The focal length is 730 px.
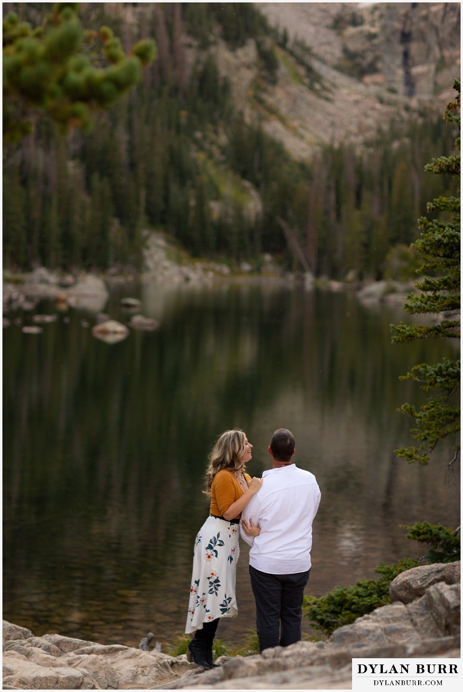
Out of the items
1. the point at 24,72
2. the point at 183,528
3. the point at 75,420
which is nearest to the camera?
the point at 24,72

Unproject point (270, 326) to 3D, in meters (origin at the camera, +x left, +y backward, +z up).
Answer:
(-2.83, -52.91, 1.42)

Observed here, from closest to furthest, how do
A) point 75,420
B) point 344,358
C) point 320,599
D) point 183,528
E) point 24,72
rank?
1. point 24,72
2. point 320,599
3. point 183,528
4. point 75,420
5. point 344,358

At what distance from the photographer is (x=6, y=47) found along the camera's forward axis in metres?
5.54

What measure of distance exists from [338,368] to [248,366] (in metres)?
4.63

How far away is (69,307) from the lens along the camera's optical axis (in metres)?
63.4

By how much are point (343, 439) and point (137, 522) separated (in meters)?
9.64

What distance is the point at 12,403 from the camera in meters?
27.7

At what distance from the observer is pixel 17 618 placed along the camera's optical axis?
1170 cm

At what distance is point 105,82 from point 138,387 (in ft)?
87.1

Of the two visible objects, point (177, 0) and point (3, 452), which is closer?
point (177, 0)

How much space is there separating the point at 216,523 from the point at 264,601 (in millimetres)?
655

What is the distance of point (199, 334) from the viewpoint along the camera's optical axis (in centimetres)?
4734

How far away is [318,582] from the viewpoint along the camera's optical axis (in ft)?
42.1

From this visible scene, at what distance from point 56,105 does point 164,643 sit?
798 cm

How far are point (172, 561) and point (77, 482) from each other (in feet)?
18.1

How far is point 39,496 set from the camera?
17547mm

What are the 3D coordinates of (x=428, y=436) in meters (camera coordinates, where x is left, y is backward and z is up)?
(-2.26, -8.43, -1.03)

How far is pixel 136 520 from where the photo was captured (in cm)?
1619

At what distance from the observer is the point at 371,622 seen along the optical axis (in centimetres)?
487

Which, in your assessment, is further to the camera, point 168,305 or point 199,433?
point 168,305

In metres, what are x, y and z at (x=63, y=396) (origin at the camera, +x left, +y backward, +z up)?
(6.75, -29.61, -2.02)

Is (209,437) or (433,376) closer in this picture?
(433,376)
